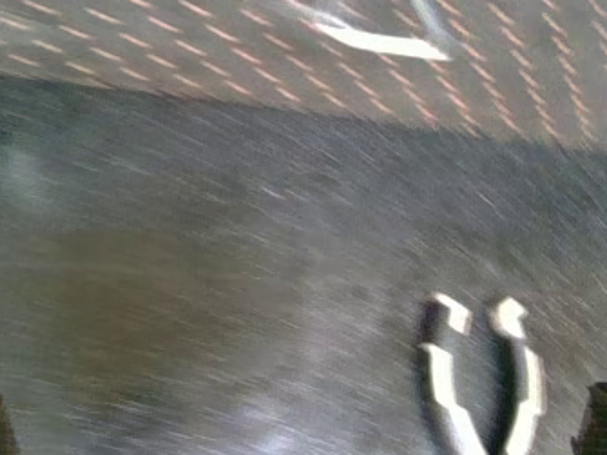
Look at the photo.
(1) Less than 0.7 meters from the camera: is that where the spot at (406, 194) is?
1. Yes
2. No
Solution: 1. Yes
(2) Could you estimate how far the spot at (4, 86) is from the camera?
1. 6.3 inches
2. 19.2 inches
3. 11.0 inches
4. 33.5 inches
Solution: 3. 11.0 inches
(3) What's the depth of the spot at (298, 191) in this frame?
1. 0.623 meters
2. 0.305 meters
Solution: 2. 0.305 meters
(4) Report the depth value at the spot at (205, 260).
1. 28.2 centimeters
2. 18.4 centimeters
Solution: 1. 28.2 centimeters
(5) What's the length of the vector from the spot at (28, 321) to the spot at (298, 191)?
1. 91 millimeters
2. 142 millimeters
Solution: 2. 142 millimeters
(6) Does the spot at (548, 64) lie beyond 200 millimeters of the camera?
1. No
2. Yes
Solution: 2. Yes
